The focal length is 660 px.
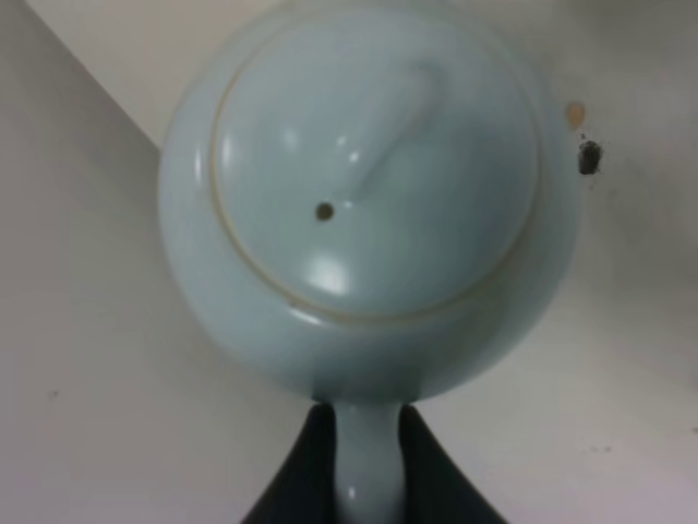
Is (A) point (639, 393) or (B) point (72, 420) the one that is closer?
(A) point (639, 393)

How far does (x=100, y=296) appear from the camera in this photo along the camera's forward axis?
36.2 centimetres

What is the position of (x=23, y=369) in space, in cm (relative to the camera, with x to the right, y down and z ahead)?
(-16.5, 5.6, 34.1)

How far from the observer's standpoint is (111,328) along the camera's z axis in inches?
14.17

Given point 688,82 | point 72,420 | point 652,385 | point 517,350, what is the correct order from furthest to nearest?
1. point 72,420
2. point 517,350
3. point 652,385
4. point 688,82

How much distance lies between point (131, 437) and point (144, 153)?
155mm

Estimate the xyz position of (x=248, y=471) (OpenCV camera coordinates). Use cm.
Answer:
(-5.5, 11.6, 36.4)

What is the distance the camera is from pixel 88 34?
340 mm

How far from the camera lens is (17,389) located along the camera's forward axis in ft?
1.108

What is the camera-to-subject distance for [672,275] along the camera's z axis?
0.195 metres

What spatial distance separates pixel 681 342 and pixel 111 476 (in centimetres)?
27.3

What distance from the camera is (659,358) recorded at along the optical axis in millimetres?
218

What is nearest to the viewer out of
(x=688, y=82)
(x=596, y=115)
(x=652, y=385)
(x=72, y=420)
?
(x=688, y=82)

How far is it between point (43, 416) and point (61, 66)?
189 millimetres

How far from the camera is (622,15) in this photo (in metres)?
0.161

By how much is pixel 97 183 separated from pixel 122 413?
0.418 ft

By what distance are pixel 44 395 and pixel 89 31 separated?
186 mm

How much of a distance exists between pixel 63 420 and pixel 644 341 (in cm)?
27.6

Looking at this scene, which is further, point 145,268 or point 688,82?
point 145,268

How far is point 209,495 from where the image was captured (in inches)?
13.88

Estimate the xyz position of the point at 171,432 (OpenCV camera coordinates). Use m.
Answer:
(-0.094, 0.093, 0.355)

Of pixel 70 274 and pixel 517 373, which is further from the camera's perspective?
pixel 70 274

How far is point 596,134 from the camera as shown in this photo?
0.183 meters
